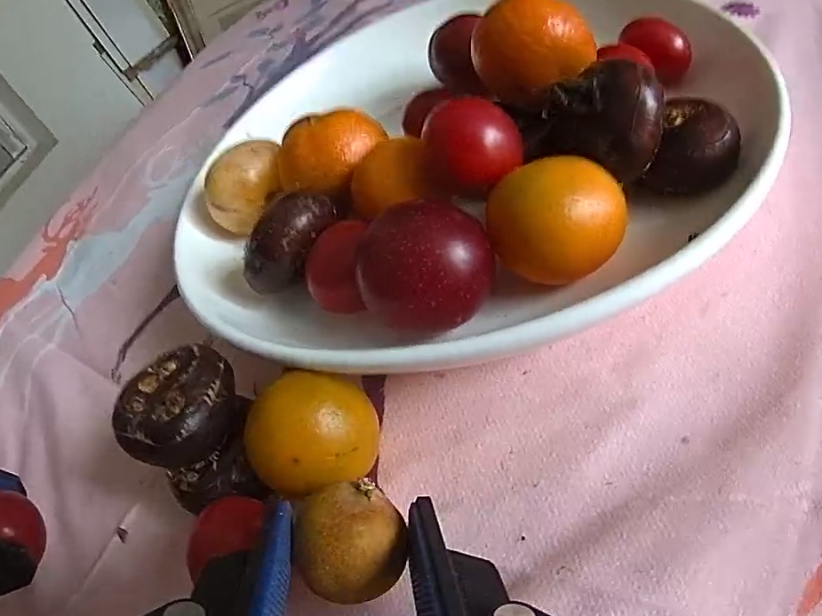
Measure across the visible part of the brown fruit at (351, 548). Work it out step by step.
Real size: about 2.9 cm
Edge pixels: (340, 482), (361, 603)
Size in the image = sqrt((361 - 340)^2 + (603 - 482)^2) = 123 px
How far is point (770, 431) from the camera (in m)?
0.106
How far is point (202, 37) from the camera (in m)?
1.302
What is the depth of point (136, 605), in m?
0.165
